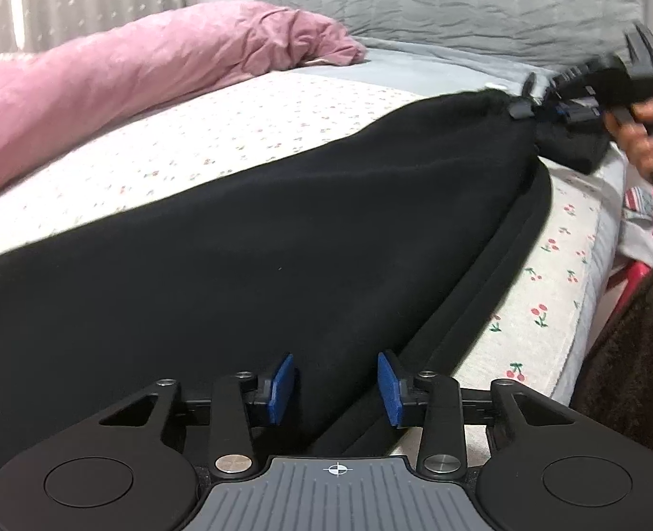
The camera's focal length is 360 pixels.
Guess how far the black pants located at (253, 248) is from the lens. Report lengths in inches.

8 in

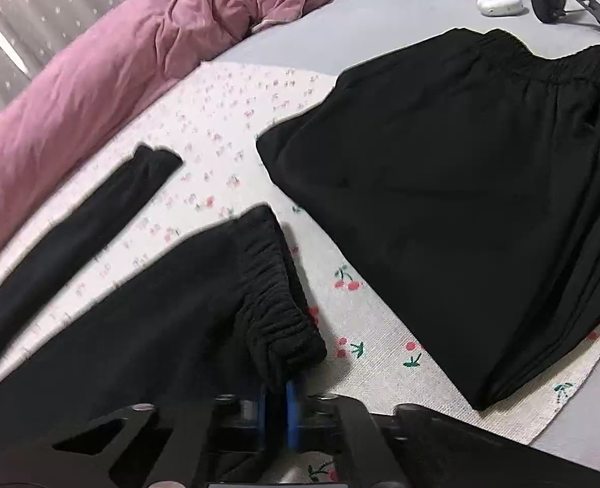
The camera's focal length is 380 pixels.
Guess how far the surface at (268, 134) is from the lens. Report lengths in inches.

11 in

